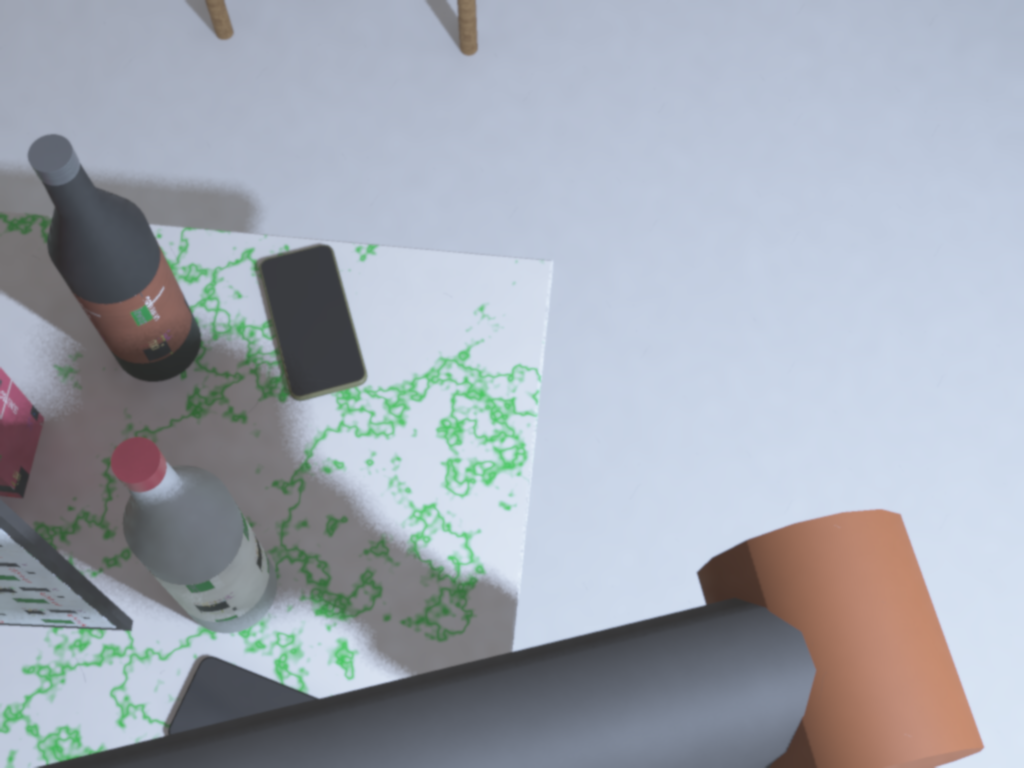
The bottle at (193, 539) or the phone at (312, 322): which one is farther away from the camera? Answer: Looks like the phone.
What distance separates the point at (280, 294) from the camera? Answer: The point at (280, 294) sits about 1198 mm away.
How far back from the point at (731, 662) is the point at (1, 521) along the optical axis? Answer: Roughly 190 mm.
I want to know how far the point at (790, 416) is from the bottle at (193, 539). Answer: 1122 mm or so.
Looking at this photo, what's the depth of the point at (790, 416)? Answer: 1854 mm or so.
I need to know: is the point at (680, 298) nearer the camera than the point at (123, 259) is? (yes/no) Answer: No.
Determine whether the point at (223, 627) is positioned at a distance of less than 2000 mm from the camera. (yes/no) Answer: Yes.
